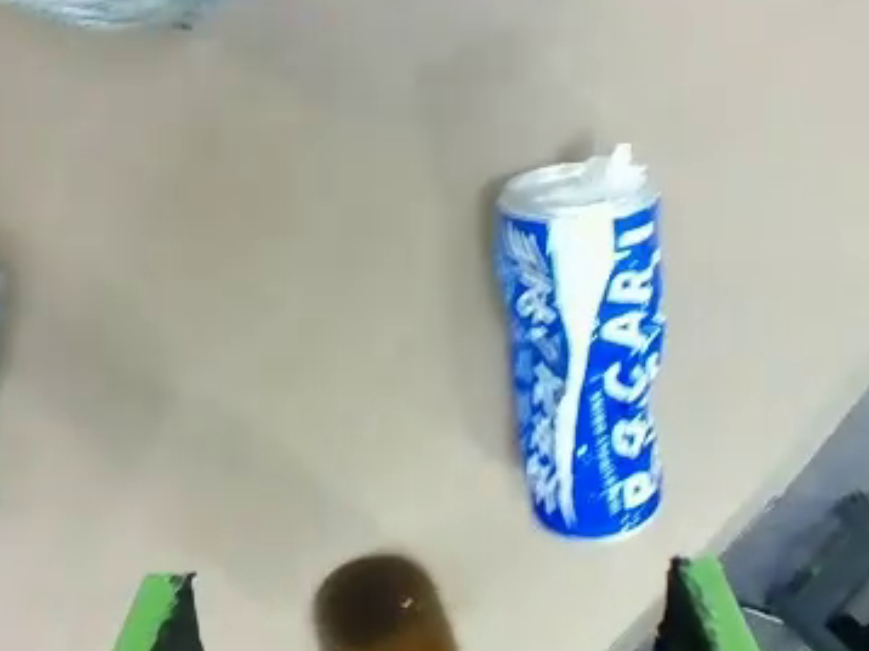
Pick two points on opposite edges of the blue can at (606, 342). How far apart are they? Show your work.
Physical span ≈ 5.1 cm
Edges: (512, 348), (660, 339)
Span in pixels = √((660 − 512)² + (348 − 339)²) = 148 px
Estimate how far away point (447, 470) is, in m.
0.34
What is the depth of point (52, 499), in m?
0.30
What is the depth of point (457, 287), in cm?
30.5
